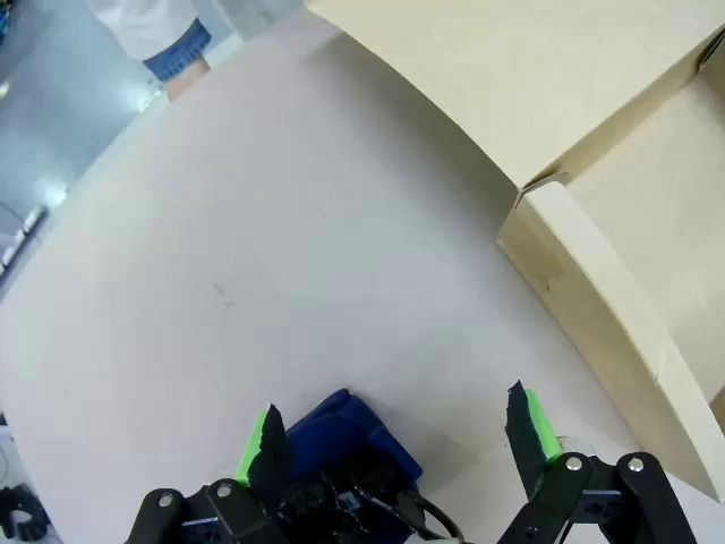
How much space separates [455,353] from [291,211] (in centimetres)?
13.9

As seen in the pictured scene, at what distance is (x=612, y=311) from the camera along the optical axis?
145 mm

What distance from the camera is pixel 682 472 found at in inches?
6.05

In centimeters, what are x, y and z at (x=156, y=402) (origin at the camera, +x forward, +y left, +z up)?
(26.2, 15.0, -9.0)

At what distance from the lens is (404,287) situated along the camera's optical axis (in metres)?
0.25

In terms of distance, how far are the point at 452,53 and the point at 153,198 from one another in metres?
0.24

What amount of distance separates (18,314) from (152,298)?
7.40 inches

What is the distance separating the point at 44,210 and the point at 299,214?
6.527 feet

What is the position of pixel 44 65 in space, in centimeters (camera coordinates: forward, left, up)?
(117.3, 134.7, 90.0)

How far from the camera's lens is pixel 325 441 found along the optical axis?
171 mm

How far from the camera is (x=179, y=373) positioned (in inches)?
10.34

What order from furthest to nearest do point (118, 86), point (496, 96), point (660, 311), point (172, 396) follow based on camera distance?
point (118, 86) → point (172, 396) → point (660, 311) → point (496, 96)

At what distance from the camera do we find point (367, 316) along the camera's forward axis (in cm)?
24.8

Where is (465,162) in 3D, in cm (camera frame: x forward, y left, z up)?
(25.3, -6.5, 7.5)

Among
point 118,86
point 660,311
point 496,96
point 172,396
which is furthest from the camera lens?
point 118,86

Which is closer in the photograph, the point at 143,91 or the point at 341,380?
the point at 341,380

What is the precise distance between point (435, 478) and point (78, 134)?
2108 mm

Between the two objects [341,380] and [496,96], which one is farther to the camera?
[341,380]

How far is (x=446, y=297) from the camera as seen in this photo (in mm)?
242

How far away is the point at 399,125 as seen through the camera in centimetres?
26.4

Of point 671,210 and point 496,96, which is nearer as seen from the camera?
point 496,96

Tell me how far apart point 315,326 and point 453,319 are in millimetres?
85

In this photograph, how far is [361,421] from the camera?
0.18 metres
